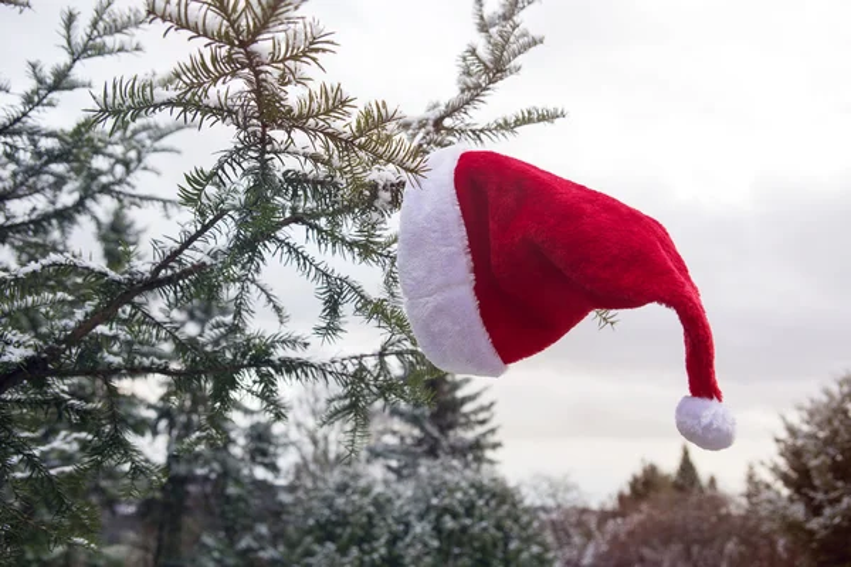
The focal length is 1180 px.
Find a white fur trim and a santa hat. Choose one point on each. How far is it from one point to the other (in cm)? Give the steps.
White fur trim: at (443, 274), depth ≈ 133.6 cm
Santa hat: at (539, 272), depth ≈ 133.2 cm
Offset in the image plane ≈ 10.9 cm
Depth offset = 133.6 - 133.2 = 0.4 cm
Total distance = √(offset in the image plane² + depth offset²) = √(10.9² + 0.4²) = 10.9 cm
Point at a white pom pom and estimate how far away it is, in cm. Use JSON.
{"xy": [705, 423], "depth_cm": 125.3}
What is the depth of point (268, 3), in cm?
110.9
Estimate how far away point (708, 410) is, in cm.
125.6
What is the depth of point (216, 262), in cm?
142.1
